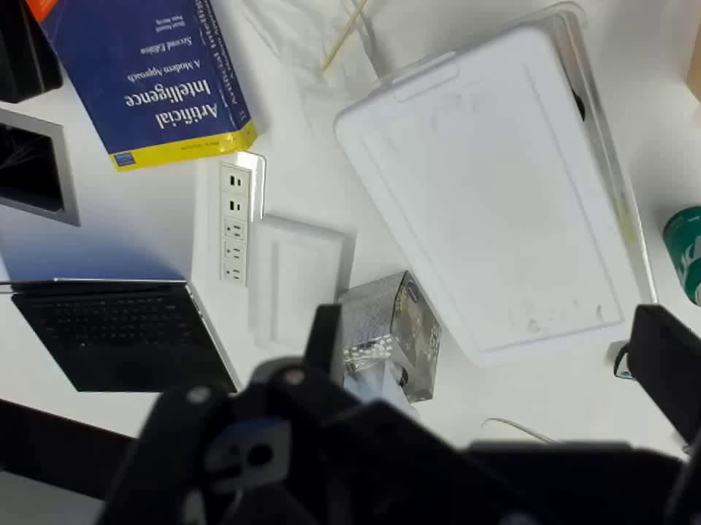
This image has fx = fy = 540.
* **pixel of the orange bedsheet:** Not in frame.
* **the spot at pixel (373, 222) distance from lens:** 694 millimeters.
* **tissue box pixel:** (391, 332)
